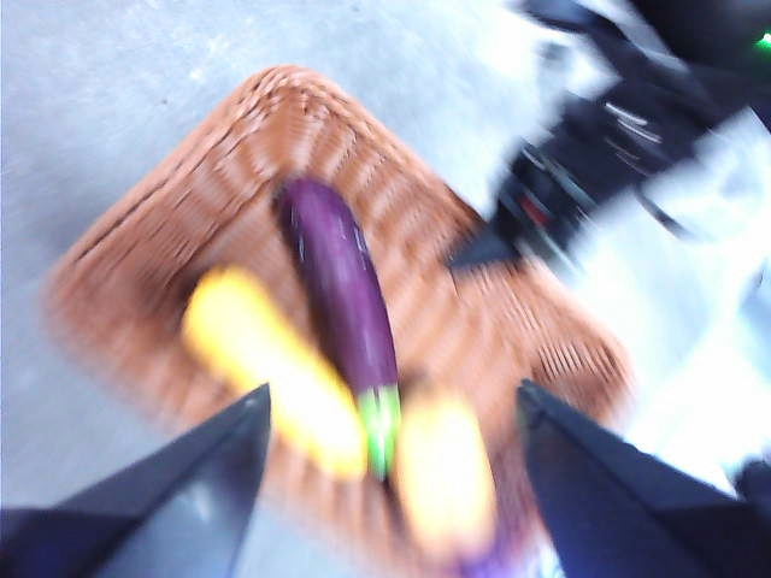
Depth-wise, along the approach, the yellow corn chunk at <271, 352> lies in front of the fingers by 0.164 metres.
To line up with the yellow corn chunk at <271, 352>, the gripper must shift left.
The left/right gap between the gripper fingers and the purple eggplant at <319, 223> measures 0.047 metres to the left.
The basket at <486, 328> is positioned to the gripper's right.
Counting only the direction the gripper points, the purple eggplant at <319, 223> is ahead of the jaw tips by 0.222 metres.
The basket at <486, 328> appears at a camera distance of 0.408 metres.
